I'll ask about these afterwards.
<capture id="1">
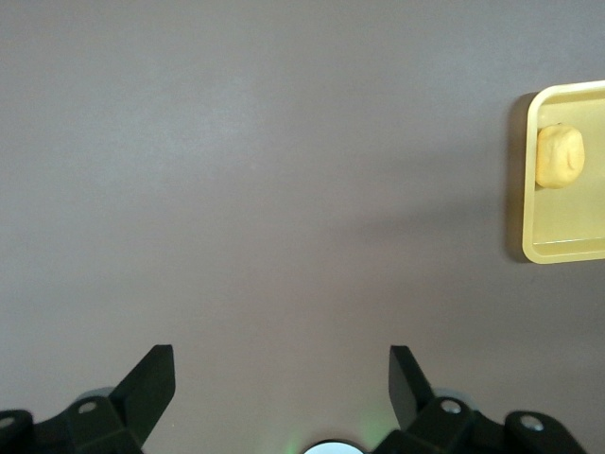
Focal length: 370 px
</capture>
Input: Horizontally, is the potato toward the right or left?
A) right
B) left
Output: A
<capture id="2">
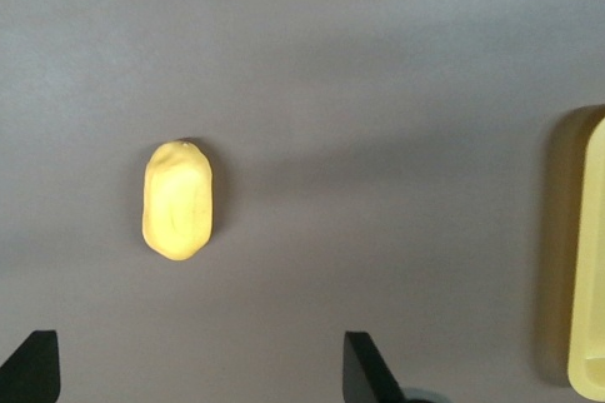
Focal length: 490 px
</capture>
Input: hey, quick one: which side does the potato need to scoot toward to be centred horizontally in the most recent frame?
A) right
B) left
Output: A
